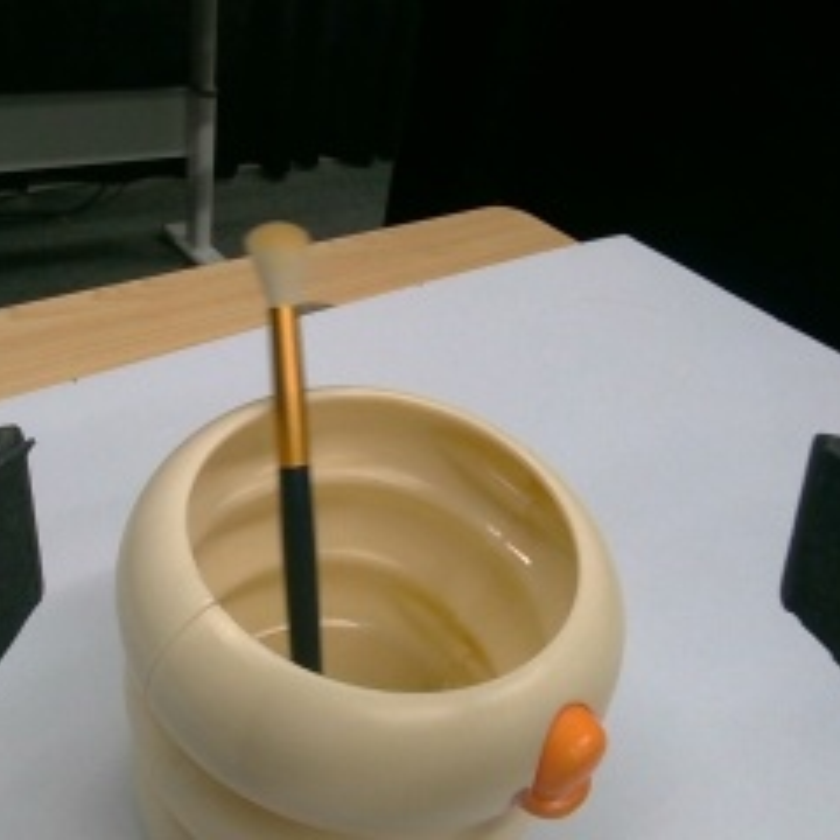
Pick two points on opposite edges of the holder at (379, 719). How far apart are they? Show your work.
Real size ~ 9.4 cm
Opposite edges: (120, 614), (621, 614)
Size in the image = 621 - 120 = 501 px
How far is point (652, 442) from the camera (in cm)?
34.9
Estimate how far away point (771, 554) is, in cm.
30.2
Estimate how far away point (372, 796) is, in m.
0.12
